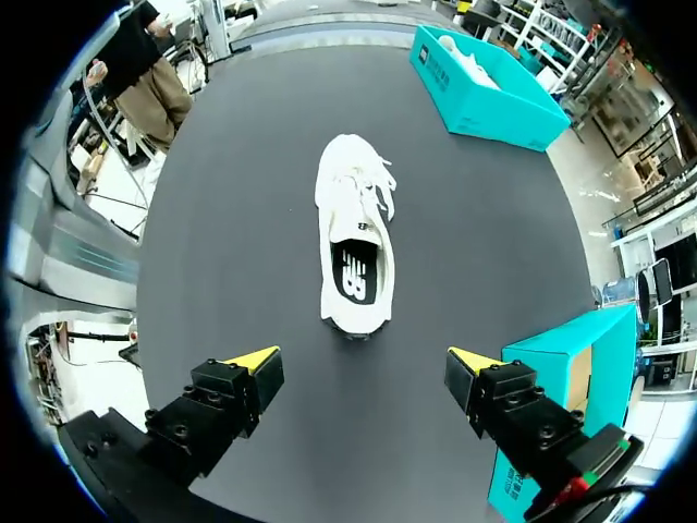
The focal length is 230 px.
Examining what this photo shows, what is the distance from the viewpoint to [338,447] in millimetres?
258

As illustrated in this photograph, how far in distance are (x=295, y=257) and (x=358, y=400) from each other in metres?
0.22

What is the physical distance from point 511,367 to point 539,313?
1.180ft

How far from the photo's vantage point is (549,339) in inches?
10.10

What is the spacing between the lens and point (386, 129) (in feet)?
1.25

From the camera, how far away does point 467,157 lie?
37.9 centimetres

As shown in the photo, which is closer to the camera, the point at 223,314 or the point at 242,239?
the point at 223,314

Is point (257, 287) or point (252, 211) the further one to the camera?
point (252, 211)

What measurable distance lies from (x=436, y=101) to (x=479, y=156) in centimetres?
17.1

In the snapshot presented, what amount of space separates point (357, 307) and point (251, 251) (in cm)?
19.4

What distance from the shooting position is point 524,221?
1.171 feet

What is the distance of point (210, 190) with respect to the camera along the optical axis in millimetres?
333

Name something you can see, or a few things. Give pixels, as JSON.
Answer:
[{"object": "white shoe", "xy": [354, 245]}]

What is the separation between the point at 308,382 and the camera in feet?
0.91

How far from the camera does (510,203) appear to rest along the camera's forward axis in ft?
1.19

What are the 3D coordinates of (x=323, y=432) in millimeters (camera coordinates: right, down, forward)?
(-59, 234, 263)

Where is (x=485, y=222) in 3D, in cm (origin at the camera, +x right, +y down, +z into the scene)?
(20.4, -7.7, 34.8)

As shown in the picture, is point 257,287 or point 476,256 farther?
point 476,256
